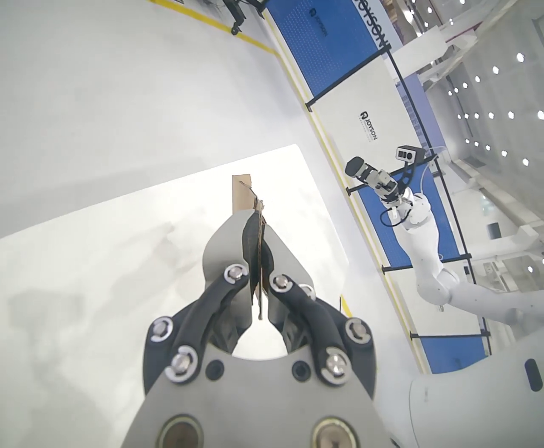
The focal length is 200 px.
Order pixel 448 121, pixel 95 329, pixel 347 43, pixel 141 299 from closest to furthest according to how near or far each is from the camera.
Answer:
pixel 95 329
pixel 141 299
pixel 347 43
pixel 448 121

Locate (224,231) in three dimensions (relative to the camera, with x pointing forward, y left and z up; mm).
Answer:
(112, 20, -2)

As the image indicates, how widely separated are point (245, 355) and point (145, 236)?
0.934 ft

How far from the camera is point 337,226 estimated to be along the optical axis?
2.51 metres

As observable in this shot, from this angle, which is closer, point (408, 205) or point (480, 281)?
point (408, 205)

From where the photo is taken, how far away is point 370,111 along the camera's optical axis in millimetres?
2597

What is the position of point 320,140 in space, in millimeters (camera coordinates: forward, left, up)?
(2975, -896, 1295)

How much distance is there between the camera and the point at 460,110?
4.41 m

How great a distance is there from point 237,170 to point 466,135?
6.78 meters

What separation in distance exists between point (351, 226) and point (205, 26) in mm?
2782

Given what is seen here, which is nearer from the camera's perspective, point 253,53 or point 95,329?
point 95,329

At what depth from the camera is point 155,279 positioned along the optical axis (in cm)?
30.4

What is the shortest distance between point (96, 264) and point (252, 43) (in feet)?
9.73

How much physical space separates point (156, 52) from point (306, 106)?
230.0cm

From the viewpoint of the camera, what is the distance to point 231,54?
6.091 ft

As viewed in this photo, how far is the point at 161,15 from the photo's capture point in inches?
52.14

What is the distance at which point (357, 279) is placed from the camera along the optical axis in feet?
8.20

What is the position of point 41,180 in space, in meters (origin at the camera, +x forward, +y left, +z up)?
(0.675, 0.787, 0.170)

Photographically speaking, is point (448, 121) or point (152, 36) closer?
point (152, 36)

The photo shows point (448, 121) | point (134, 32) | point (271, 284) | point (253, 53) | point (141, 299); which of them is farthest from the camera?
point (448, 121)

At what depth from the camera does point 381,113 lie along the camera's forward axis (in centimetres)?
253.2

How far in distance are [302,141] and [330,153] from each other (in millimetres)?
799

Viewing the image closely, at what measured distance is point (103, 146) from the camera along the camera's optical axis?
2.828ft
